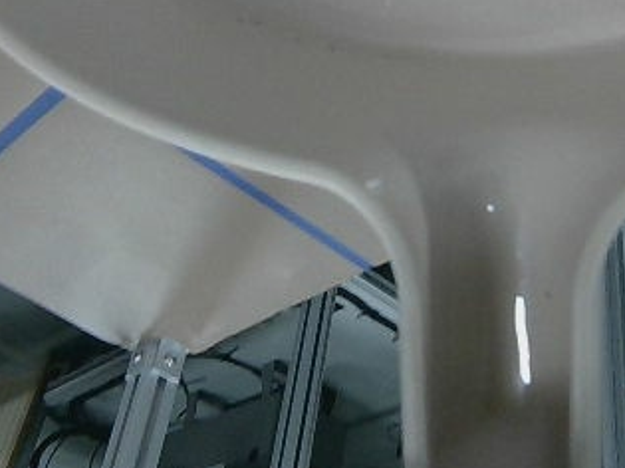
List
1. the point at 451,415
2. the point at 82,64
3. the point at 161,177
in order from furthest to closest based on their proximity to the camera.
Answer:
the point at 161,177, the point at 82,64, the point at 451,415

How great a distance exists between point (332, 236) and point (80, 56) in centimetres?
48.4

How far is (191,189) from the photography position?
61.7cm

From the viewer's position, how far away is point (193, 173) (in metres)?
0.601

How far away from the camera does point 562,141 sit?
0.499ft

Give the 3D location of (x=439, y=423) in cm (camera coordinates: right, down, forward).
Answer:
(1.9, 2.9, 13.9)

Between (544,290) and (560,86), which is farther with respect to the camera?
(560,86)

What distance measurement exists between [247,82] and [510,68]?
0.051 m

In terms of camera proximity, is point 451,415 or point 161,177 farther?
point 161,177

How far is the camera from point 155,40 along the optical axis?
0.176 m

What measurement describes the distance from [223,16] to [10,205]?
50.9cm

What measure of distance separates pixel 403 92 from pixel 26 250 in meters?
0.586

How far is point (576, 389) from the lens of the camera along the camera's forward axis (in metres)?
0.137

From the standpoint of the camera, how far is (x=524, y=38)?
18.4 cm

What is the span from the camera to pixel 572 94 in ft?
0.546

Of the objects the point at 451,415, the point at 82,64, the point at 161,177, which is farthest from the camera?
the point at 161,177

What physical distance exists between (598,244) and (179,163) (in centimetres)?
47.1

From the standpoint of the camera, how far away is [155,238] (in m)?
0.677

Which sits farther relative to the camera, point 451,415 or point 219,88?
point 219,88

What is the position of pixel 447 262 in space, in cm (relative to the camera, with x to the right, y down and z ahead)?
(2.1, 0.5, 14.5)

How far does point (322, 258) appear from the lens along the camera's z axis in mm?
667

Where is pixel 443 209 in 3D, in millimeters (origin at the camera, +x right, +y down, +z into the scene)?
(21, -4, 148)
